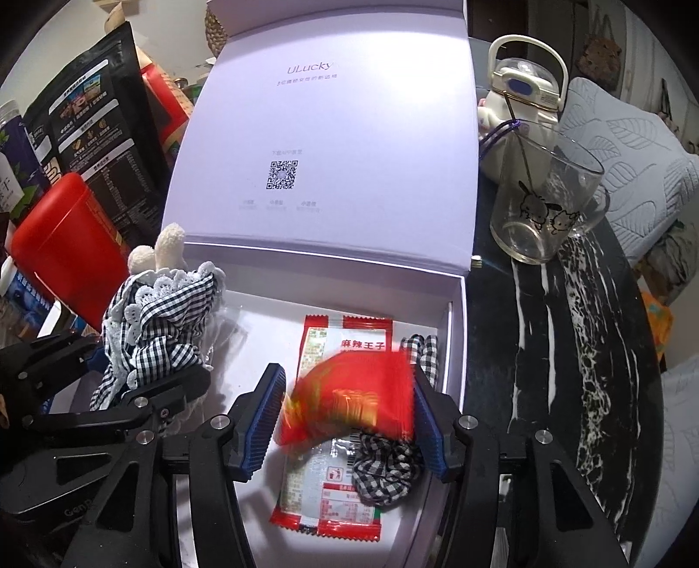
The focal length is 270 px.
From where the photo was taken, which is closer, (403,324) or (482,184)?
(403,324)

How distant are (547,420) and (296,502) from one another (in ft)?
0.538

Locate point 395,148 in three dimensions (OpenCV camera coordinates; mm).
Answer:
(28, -82, 130)

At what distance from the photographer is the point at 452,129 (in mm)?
120

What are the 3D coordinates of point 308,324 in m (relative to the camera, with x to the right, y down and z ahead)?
(-0.025, 0.018, 0.181)

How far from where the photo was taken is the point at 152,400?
0.301 feet

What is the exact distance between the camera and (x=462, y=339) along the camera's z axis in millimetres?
112

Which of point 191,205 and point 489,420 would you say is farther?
point 191,205

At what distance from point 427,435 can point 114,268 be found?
0.268 metres

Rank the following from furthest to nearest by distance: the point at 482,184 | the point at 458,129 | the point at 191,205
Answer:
the point at 482,184, the point at 191,205, the point at 458,129

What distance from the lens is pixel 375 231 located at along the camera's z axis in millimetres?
137

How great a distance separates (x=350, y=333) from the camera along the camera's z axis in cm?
17.2

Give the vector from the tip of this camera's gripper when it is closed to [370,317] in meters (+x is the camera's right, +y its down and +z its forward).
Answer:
(0.016, -0.023, 0.050)

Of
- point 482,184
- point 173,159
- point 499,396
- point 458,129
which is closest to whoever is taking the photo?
point 458,129

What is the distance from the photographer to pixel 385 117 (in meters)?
0.129

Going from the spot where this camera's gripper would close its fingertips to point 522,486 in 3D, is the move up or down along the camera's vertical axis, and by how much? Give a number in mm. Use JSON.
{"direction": "down", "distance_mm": 18}

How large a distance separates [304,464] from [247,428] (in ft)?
0.240

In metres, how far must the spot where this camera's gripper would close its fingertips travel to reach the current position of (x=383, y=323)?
0.055

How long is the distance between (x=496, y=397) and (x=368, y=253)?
12.2cm

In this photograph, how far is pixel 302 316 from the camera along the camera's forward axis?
0.188 metres

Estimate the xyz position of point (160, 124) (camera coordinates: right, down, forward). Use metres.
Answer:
(-0.174, -0.163, 0.169)

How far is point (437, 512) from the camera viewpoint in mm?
74

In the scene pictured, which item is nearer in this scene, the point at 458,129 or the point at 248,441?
the point at 248,441

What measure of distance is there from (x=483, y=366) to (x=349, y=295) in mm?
102

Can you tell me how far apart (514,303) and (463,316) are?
0.332ft

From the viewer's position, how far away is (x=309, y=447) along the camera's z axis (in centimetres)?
13.0

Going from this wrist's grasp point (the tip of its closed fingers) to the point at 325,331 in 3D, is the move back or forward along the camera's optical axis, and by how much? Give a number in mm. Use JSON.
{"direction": "forward", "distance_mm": 46}
